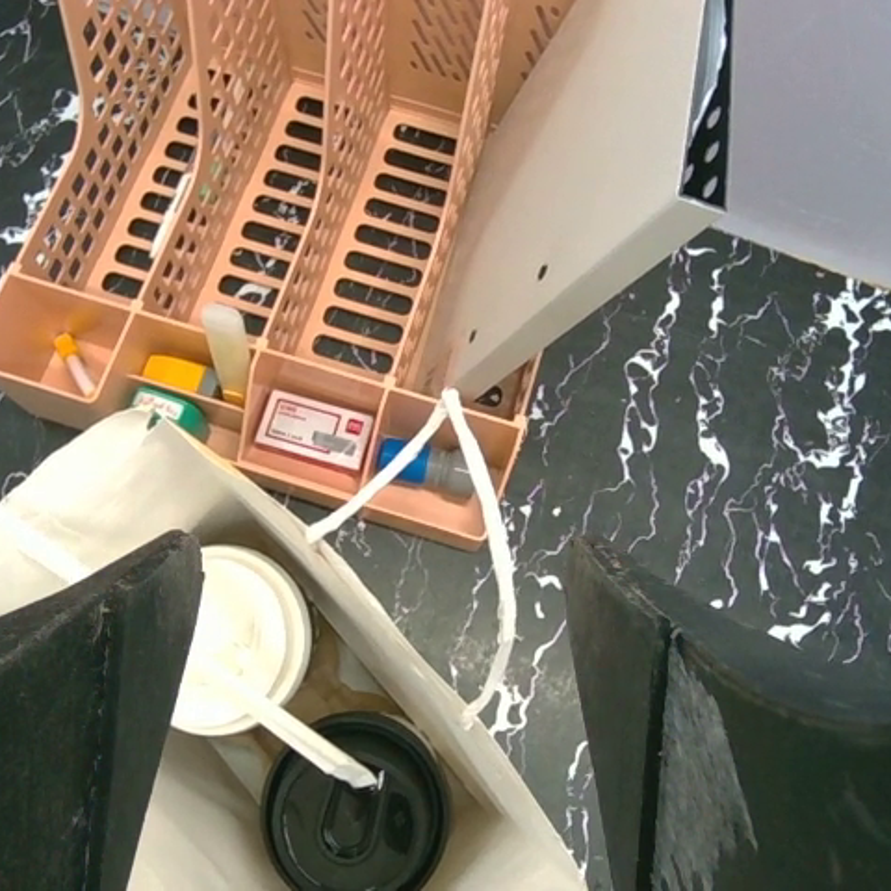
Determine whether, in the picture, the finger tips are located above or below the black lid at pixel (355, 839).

above

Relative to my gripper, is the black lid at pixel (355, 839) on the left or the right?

left

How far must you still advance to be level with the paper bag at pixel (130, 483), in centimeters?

approximately 10.5 centimeters

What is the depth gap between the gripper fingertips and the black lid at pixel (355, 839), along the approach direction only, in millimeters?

approximately 16 millimeters

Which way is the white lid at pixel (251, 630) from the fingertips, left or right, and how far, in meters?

0.069 meters to the left

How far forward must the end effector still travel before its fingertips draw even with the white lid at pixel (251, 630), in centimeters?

approximately 9.7 centimeters

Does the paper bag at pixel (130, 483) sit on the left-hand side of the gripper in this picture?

yes

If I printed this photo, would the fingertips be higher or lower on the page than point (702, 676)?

higher

